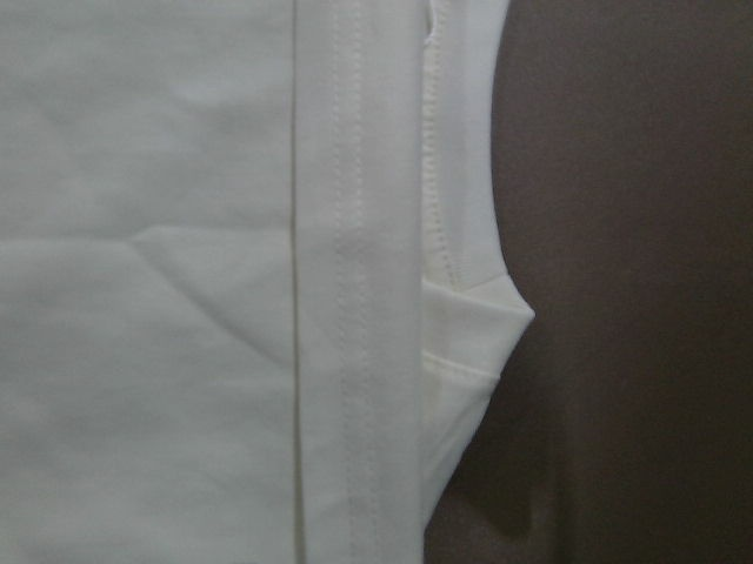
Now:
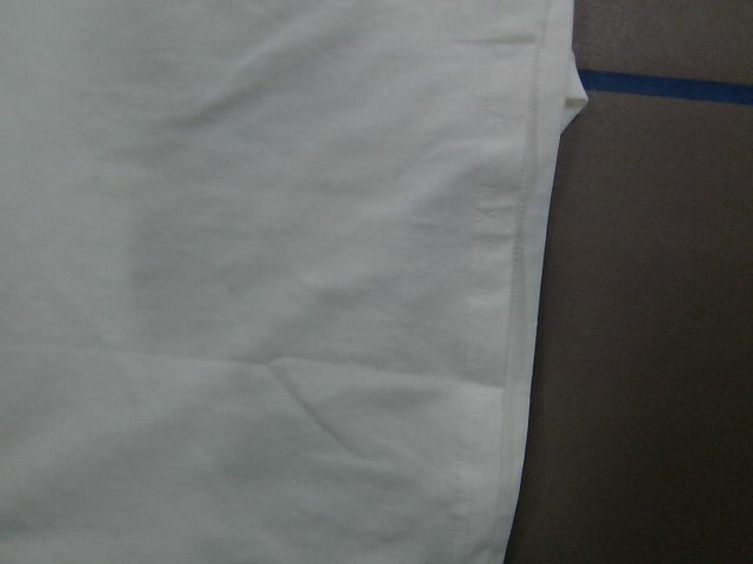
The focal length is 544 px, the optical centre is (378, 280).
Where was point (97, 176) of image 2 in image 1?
out of view
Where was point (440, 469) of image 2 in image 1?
[429, 380]
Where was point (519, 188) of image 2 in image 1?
out of view
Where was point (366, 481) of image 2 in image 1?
[313, 412]
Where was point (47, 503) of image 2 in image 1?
out of view
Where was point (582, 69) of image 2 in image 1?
out of view
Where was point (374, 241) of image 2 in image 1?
[296, 28]
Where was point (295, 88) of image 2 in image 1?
out of view
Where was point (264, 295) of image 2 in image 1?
[113, 123]
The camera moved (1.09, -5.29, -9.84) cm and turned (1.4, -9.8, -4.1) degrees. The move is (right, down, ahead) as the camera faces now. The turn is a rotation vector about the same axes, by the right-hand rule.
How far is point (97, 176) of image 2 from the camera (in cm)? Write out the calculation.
Same point in image 1: out of view, so can't triangulate
Depth by eye ≈ 27.3 cm
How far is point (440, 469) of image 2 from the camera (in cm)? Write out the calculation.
Same point in image 1: (429, 380)
Lens distortion: small
Without the rotation = (429, 380) rotated by (-1.4, 9.8, 4.1) degrees = (518, 404)
Disparity in x = 518 − 440 = 78 px
Pixels from centre = 518 − 378 = 140 px
Depth = (focal length × move right − pixels from centre × move ahead) ÷ disparity = (544 × 1.09 − 140 × (-9.84)) ÷ 78 = (592.96 − (-1377.6)) ÷ 78 = 1970.56 ÷ 78 = 25.3 cm
